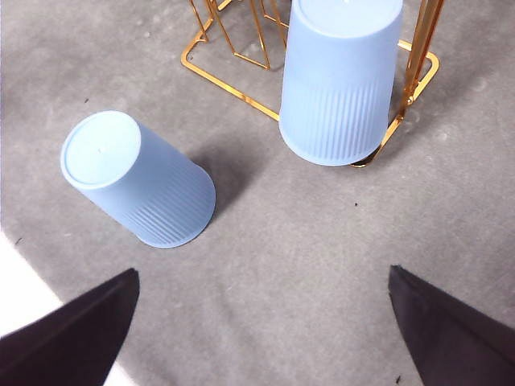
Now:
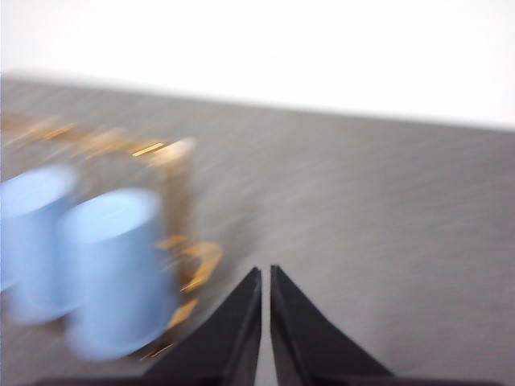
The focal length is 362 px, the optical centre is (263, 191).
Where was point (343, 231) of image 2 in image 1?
hidden
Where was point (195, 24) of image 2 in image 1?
out of view
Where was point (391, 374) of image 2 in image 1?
on the gripper
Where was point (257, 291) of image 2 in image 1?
on the gripper
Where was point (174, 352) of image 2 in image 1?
on the gripper
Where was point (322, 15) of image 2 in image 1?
out of view
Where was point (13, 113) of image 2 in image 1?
out of view
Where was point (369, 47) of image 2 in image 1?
out of view
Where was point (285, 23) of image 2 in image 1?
out of view
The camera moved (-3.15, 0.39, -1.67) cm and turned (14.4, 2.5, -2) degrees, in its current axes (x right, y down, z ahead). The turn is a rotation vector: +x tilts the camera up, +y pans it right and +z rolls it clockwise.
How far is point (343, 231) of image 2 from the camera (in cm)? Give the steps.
Same point in image 1: hidden, so can't triangulate
Depth ≈ 34.0 cm
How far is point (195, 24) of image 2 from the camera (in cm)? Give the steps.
Same point in image 1: out of view, so can't triangulate
Depth ≈ 61.4 cm
